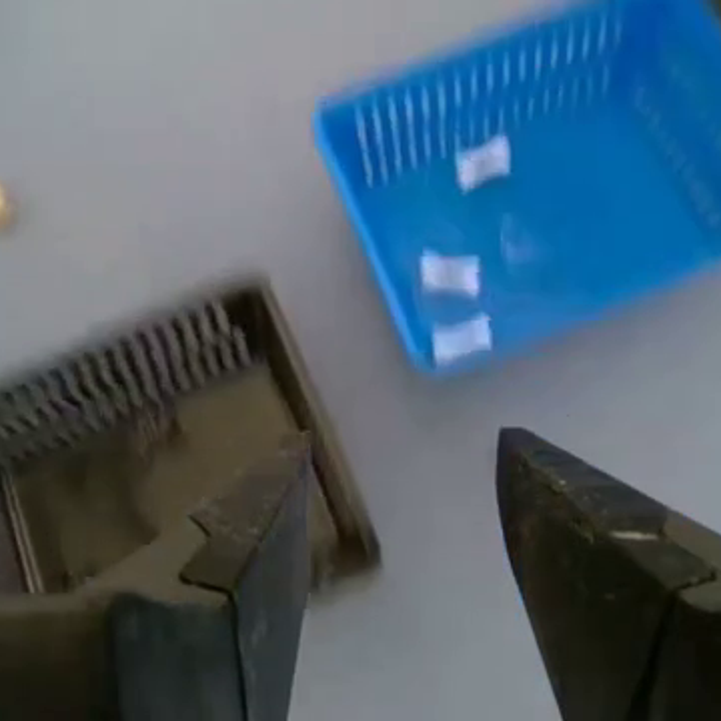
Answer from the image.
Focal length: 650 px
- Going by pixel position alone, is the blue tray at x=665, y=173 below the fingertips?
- No.
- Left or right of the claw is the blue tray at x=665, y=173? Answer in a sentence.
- Horizontally, the blue tray at x=665, y=173 is offset from the gripper to the right.
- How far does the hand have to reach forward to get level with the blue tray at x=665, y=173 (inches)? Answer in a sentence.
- In the pointing direction, the distance still to close between the jaws and the blue tray at x=665, y=173 is 7.8 in.
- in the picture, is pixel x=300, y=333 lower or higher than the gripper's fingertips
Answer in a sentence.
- Pixel x=300, y=333 is higher in the picture.
